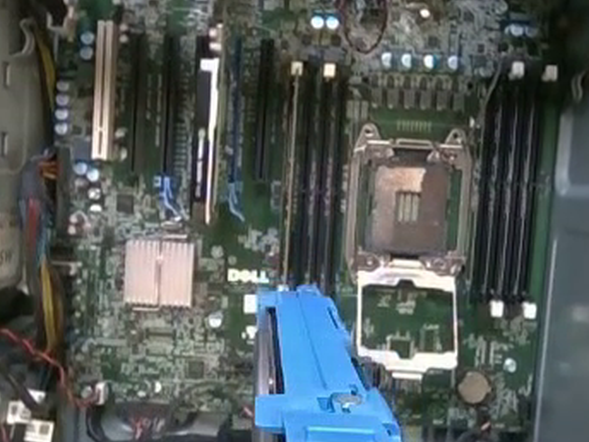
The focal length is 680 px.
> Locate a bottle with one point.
I can't tell, because I don't see any bottle.
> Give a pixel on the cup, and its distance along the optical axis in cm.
I can't find the cup in this picture.
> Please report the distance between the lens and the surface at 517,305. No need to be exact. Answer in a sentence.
Measured from the camera, the surface at 517,305 is 44 cm away.
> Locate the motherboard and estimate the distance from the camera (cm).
273,175, 44 cm
